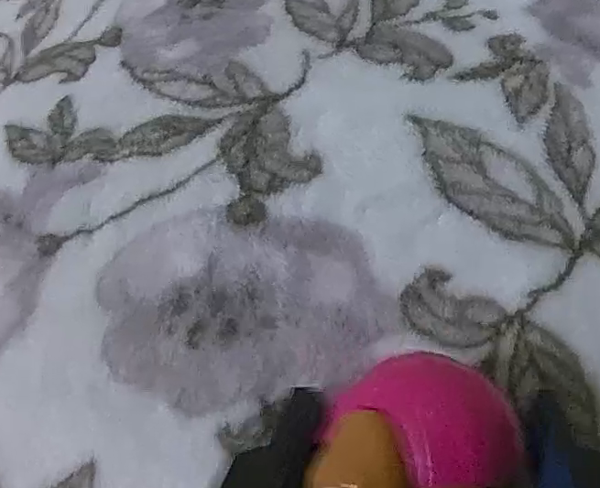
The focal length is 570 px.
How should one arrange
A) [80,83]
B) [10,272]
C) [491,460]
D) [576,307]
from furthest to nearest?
[80,83] > [10,272] > [576,307] > [491,460]

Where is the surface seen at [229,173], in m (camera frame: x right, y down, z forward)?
(-0.020, -0.020, 0.160)

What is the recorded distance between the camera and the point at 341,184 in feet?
0.504

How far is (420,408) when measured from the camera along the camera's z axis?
0.092 m

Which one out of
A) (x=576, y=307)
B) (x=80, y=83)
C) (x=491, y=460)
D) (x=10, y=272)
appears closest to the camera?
(x=491, y=460)

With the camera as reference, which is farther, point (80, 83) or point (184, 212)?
point (80, 83)

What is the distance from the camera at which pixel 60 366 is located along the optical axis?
13.8cm

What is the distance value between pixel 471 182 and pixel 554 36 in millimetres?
74

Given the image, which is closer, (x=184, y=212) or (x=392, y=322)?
(x=392, y=322)

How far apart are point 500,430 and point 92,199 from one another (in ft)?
0.426

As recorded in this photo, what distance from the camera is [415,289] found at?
0.137 m

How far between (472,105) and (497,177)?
2.6cm

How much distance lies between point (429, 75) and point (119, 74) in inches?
4.20

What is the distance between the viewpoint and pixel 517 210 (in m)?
0.143

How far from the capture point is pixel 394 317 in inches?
5.28

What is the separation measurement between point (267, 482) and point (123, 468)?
5.4 cm

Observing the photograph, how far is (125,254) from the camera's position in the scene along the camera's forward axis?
152 mm

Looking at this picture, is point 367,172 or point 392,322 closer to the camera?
point 392,322

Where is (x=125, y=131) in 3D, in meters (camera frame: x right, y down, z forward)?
(-0.057, -0.036, 0.173)

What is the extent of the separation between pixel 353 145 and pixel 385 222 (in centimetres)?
2.7

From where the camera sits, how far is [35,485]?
0.407ft

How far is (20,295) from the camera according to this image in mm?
150

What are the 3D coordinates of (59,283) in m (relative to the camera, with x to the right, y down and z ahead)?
(-0.069, 0.010, 0.150)
